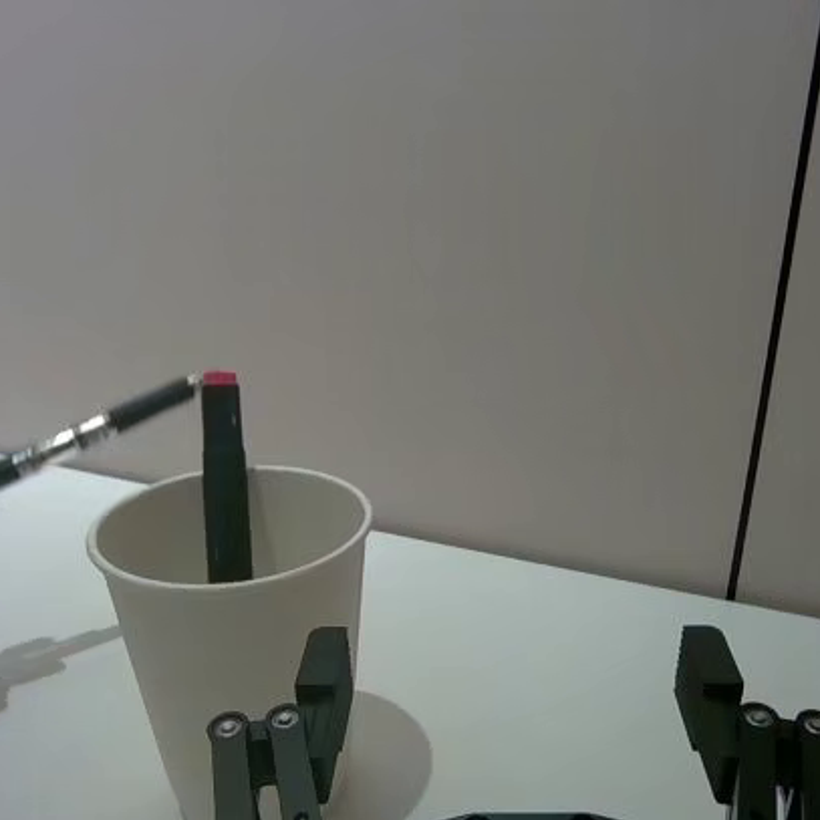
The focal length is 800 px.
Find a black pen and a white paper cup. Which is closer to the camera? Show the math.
Black pen: pixel (226, 512), depth ≈ 27.6 cm
White paper cup: pixel (212, 649), depth ≈ 22.4 cm
Comparison: 22.4 < 27.6
Answer: white paper cup
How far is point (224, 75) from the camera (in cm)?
42.3
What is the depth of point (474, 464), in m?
0.461
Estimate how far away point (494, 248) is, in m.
0.407
